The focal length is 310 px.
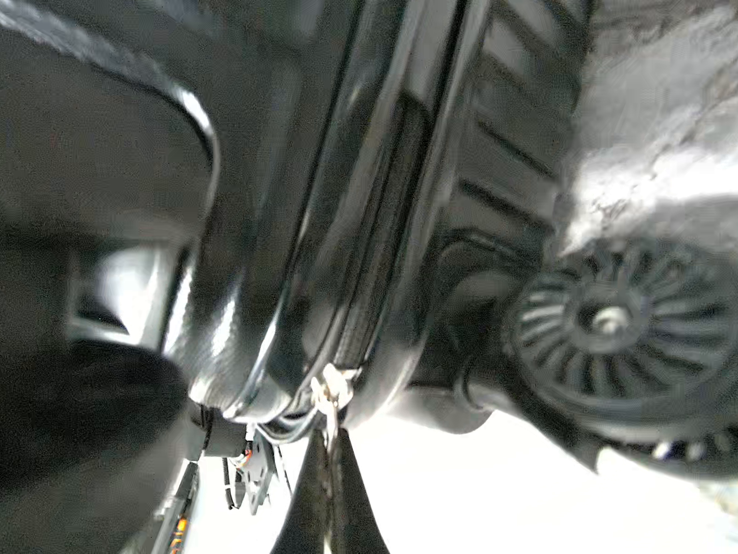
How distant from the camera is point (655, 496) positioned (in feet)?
0.354

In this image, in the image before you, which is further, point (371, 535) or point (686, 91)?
point (686, 91)

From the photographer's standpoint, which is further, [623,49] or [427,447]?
[427,447]

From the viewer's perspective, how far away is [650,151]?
126mm

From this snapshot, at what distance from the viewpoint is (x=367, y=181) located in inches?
2.99

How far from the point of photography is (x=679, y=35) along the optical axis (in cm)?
12.7

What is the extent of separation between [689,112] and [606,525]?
0.135 metres

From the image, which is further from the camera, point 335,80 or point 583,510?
point 583,510

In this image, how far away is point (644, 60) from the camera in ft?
0.442

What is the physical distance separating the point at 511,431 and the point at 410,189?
0.121m

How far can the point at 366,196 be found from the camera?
0.078 m

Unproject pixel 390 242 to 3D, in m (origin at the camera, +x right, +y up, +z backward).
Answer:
(0.005, 0.009, -0.085)

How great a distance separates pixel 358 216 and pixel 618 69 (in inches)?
5.57

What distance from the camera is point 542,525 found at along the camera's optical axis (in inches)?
5.16

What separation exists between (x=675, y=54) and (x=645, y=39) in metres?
0.016

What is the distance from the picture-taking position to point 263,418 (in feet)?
0.292

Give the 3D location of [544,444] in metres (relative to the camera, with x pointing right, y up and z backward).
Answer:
(0.071, -0.064, -0.137)

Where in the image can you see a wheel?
(621, 326)
